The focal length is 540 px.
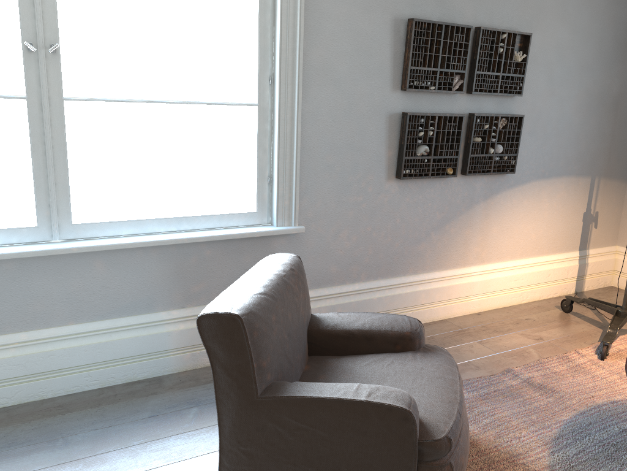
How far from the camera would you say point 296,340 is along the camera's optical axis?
2.22 meters

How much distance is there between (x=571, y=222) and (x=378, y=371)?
9.62 ft

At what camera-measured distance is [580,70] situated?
406cm

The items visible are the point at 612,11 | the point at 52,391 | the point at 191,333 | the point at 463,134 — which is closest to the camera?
the point at 52,391

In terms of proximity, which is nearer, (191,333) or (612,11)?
(191,333)

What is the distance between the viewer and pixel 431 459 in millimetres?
1781

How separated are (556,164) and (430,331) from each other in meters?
1.68

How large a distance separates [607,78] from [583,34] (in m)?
0.46

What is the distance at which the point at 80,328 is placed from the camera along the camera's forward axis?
2739 millimetres

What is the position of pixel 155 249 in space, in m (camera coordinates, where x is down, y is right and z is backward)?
(0.09, -0.83, -2.85)

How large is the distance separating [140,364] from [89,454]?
645 millimetres

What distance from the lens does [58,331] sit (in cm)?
269

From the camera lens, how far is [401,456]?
1.76m

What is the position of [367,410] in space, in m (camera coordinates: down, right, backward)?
(0.58, 0.17, -1.76)

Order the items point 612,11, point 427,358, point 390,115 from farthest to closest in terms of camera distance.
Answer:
1. point 612,11
2. point 390,115
3. point 427,358

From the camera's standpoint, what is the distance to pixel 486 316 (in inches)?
157

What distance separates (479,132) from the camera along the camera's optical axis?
3.65 meters

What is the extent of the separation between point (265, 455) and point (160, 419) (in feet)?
2.93

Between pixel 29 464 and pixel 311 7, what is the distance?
2.57 metres

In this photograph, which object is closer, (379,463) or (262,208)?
(379,463)

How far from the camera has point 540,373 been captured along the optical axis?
3.06 metres

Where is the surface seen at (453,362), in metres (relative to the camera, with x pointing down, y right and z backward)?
(0.55, 0.59, -2.27)
